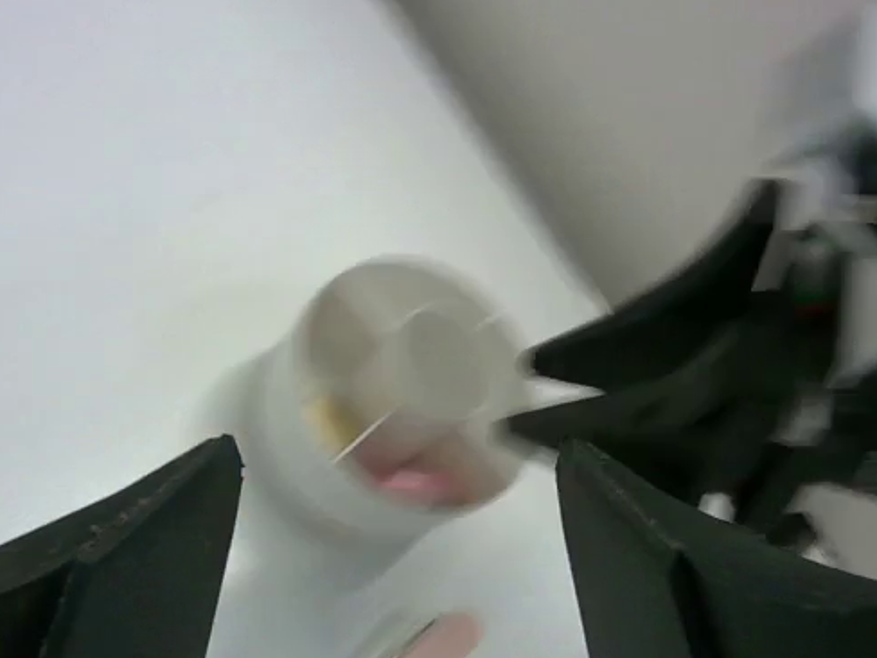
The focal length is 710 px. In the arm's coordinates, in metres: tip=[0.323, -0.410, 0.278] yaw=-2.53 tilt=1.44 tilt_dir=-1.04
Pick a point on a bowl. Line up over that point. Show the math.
Bowl: at (387, 369)
Spot straight below the gripper: (153, 651)
Offset right in the picture ≈ 0.067 m
Offset up in the picture ≈ 0.118 m
Picture right, in the arm's axes = (cos(yaw), sin(yaw)) = (cos(-2.53), sin(-2.53)) = (-0.819, -0.574)
Picture up, in the arm's axes = (-sin(yaw), cos(yaw)) = (0.574, -0.819)
Move = offset right · picture right + offset up · picture up = 0.067 · (-0.819, -0.574) + 0.118 · (0.574, -0.819) = (0.013, -0.135) m
Target = tip + move = (0.323, -0.410) + (0.013, -0.135) = (0.336, -0.545) m
Length of the move = √(0.013² + (-0.135)²) = 0.136 m
Lined up already (within 0.02 m)? 0.136 ≥ 0.02, so no
